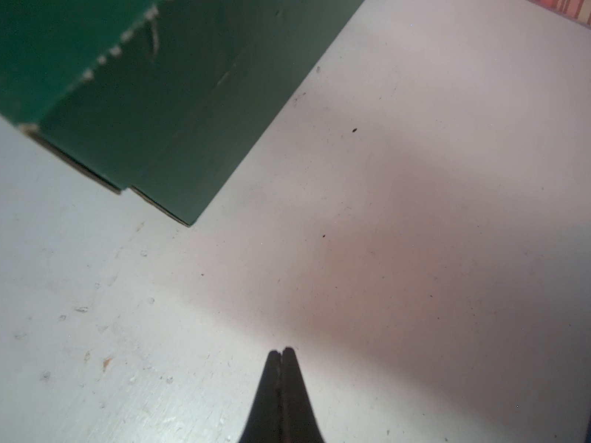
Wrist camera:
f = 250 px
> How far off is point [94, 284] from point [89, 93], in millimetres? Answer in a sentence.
Taking depth into account, point [89, 93] and point [94, 284] are 132 millimetres apart.
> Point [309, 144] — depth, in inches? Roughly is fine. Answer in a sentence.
The estimated depth of point [309, 144] from the camera is 7 inches.
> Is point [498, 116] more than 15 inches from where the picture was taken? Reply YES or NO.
NO
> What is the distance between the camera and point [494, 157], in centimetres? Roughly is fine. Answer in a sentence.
The range from the camera to point [494, 157] is 20 centimetres.
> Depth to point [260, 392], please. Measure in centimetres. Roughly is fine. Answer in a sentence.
Point [260, 392] lies at roughly 7 centimetres from the camera.
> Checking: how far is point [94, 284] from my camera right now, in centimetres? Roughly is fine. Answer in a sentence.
Point [94, 284] is at a depth of 15 centimetres.
